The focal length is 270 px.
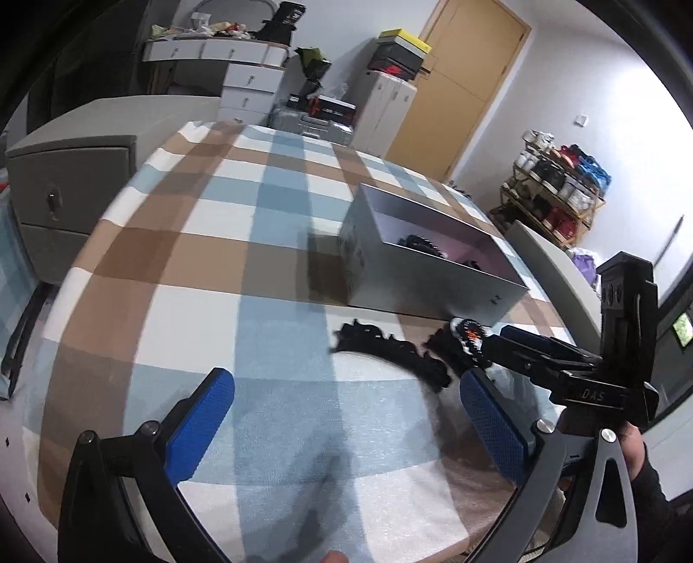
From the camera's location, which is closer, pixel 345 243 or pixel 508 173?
pixel 345 243

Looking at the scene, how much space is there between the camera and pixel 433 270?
193 mm

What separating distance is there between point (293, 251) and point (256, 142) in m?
0.308

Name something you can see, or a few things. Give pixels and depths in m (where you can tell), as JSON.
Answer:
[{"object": "grey cabinet", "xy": [73, 173]}, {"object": "shoe rack", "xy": [558, 199], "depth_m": 1.106}, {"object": "clips", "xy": [389, 349], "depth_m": 0.186}]

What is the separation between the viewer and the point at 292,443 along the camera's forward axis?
0.126 metres

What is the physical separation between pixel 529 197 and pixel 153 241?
1.889 metres

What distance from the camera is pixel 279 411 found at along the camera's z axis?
13.6cm

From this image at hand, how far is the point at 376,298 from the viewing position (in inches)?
8.19

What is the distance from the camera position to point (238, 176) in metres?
0.292

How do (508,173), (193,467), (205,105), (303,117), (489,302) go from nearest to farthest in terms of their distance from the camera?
1. (193,467)
2. (489,302)
3. (205,105)
4. (303,117)
5. (508,173)

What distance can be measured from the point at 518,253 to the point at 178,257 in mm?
663

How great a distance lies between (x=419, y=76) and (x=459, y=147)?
81.7 centimetres

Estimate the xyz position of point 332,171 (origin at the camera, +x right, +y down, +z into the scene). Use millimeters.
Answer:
(-23, -204, 403)

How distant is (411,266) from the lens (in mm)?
187

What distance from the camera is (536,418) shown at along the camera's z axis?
0.198m

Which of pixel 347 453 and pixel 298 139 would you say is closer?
pixel 347 453

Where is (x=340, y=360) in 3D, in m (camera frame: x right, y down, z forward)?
(-0.004, 0.043, 0.174)

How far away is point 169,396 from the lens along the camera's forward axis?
0.114 metres
